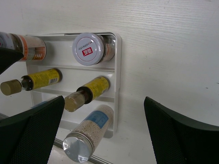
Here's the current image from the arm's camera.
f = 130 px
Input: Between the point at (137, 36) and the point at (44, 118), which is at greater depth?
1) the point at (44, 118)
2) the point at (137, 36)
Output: 2
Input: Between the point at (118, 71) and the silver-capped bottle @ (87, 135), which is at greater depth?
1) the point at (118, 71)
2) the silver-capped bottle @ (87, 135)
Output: 1
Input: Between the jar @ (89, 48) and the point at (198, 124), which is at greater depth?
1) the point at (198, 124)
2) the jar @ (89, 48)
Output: 2
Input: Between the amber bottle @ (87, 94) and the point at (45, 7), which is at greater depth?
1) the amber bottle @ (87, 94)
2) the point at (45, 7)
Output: 2
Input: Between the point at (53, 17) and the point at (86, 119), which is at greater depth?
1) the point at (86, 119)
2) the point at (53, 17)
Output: 2
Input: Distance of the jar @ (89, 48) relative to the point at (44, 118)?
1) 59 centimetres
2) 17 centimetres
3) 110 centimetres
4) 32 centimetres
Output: 2
